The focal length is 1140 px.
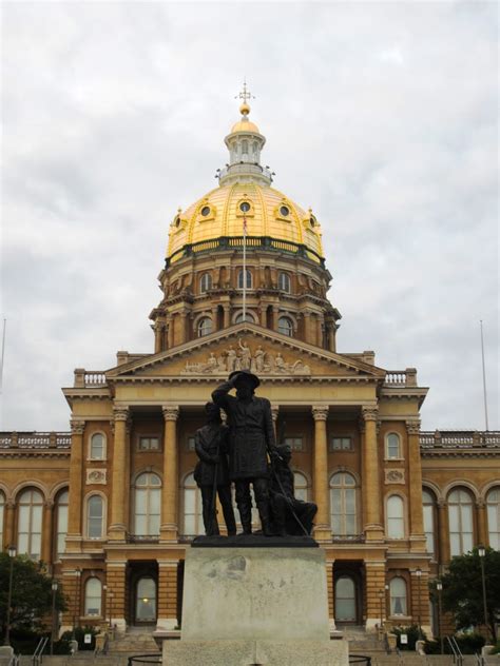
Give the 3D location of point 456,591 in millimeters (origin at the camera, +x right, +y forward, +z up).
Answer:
(11392, 63188, -14305)

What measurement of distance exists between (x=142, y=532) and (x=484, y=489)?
80.2ft

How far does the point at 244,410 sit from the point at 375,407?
1972 inches

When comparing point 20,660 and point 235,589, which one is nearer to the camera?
point 235,589

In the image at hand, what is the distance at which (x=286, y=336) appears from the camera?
70.7 metres

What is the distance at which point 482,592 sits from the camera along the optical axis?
6150cm

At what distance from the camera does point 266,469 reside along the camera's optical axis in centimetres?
2022

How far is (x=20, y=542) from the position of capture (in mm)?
79000

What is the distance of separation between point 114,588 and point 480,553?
75.7ft

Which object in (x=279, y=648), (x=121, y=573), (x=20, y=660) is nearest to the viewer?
(x=279, y=648)

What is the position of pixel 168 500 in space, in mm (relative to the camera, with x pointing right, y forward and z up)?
(-4918, 68812, -10058)

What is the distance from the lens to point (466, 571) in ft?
207

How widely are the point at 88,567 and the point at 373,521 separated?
17848mm

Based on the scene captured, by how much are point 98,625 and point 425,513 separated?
23974 mm

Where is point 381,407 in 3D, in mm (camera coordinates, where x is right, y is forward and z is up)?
(8439, 73500, -4779)

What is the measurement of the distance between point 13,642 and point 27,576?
21.3 ft

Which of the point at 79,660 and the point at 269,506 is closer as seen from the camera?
the point at 269,506

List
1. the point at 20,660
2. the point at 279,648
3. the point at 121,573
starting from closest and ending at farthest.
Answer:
the point at 279,648 < the point at 20,660 < the point at 121,573

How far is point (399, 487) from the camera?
238 ft

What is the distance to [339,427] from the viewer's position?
241 ft

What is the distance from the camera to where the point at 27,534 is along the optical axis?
79.2 metres

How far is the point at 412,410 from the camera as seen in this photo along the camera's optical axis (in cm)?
7344

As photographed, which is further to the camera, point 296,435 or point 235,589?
point 296,435
